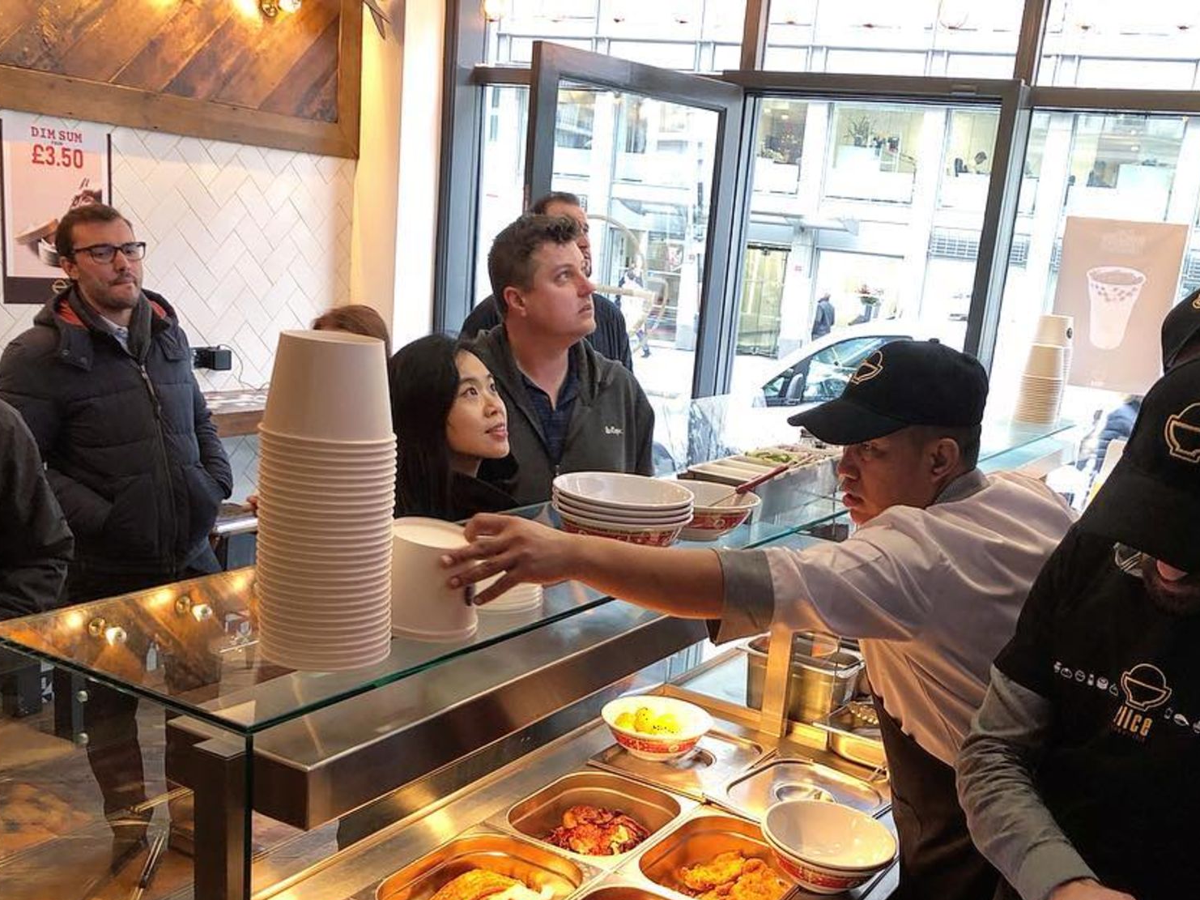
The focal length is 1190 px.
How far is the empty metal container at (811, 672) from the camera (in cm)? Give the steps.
Edges: (746, 678), (863, 678)
Physical span ≈ 26.8 cm
Apparent span = 863 - 746 = 117 px
Distance = focal length * physical span / apparent span = 1190 * 26.8 / 117 = 272.6 cm
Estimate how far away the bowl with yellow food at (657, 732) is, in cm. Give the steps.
Edges: (601, 714), (712, 725)
Physical span ≈ 24.5 cm
Apparent span = sqrt((712 - 601)^2 + (725 - 714)^2) = 112 px
Distance = focal length * physical span / apparent span = 1190 * 24.5 / 112 = 260.3 cm
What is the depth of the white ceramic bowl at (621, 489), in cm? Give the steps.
Edges: (552, 490), (693, 495)
Physical span ≈ 23.4 cm
Apparent span = sqrt((693 - 552)^2 + (495 - 490)^2) = 141 px
Distance = focal length * physical span / apparent span = 1190 * 23.4 / 141 = 197.5 cm
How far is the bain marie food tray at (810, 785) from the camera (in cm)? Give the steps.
Edges: (709, 795), (887, 788)
Physical span ≈ 37.7 cm
Apparent span = sqrt((887 - 709)^2 + (795 - 788)^2) = 178 px
Distance = focal length * physical span / apparent span = 1190 * 37.7 / 178 = 252.0 cm
